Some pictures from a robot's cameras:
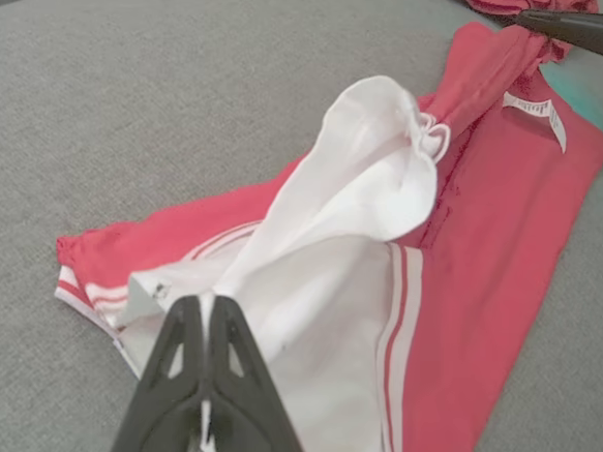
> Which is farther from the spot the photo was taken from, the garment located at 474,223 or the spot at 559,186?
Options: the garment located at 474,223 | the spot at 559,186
the spot at 559,186
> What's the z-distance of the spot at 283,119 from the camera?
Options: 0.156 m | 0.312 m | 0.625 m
0.312 m
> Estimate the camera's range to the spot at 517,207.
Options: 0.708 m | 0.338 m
0.338 m
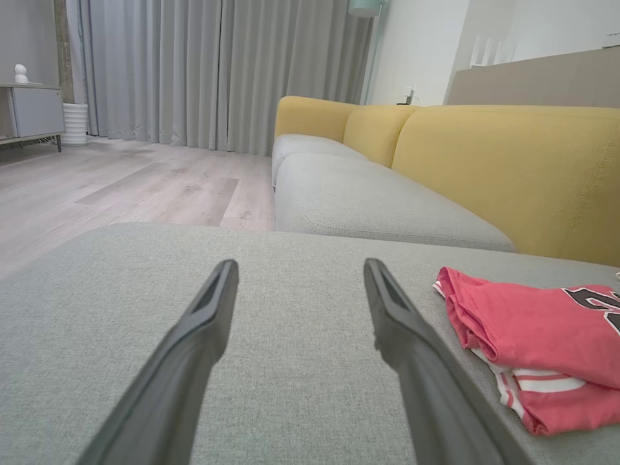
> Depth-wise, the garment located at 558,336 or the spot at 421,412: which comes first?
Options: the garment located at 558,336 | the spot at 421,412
the spot at 421,412
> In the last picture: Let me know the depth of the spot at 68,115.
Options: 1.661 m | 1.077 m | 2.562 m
2.562 m
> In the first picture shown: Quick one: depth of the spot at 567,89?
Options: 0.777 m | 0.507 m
0.507 m
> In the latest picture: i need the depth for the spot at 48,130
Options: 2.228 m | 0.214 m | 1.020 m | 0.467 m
2.228 m
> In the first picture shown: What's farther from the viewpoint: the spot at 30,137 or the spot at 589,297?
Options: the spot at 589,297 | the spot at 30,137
the spot at 589,297
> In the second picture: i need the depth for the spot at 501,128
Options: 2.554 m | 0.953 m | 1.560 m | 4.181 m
0.953 m
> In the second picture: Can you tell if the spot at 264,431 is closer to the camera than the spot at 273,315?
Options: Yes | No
Yes
